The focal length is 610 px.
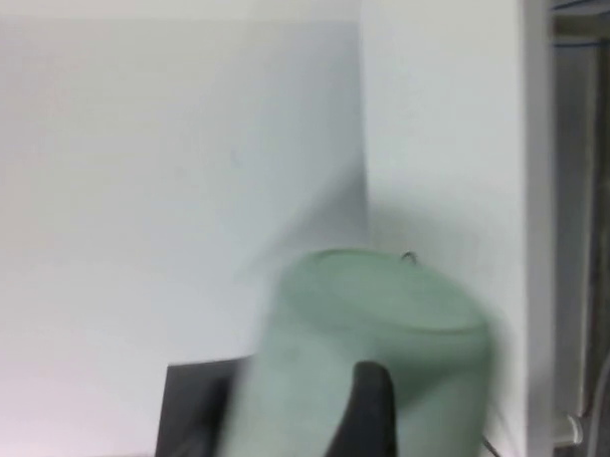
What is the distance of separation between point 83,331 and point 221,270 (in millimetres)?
186

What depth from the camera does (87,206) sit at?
73.0 centimetres

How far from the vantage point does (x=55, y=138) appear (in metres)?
0.706

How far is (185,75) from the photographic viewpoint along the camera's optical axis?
0.725 metres

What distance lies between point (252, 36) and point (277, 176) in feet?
0.559

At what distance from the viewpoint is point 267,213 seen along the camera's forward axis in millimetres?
780

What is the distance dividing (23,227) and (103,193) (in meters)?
0.098

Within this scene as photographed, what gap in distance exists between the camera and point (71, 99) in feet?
2.302

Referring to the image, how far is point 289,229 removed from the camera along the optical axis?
79.1 cm

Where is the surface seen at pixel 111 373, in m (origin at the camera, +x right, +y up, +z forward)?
(-0.249, -0.186, 0.780)

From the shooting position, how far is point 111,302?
0.761m

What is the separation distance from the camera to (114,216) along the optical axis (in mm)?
739

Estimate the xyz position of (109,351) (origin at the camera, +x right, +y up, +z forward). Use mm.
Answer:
(-249, -157, 774)

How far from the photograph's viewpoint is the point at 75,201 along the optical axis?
726mm

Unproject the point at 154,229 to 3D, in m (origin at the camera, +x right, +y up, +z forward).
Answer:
(-0.187, -0.001, 0.753)

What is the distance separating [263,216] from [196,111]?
6.05 inches

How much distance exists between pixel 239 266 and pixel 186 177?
0.134m

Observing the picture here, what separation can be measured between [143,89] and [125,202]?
136 mm
